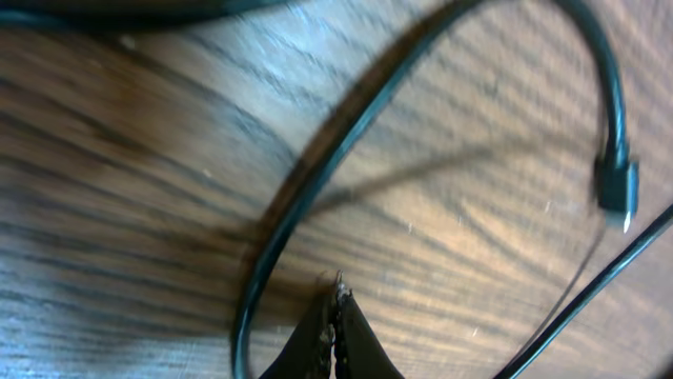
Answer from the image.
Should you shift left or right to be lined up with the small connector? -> Right
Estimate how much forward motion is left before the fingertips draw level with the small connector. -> ~5.1 centimetres
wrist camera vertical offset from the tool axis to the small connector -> 1.8 centimetres up
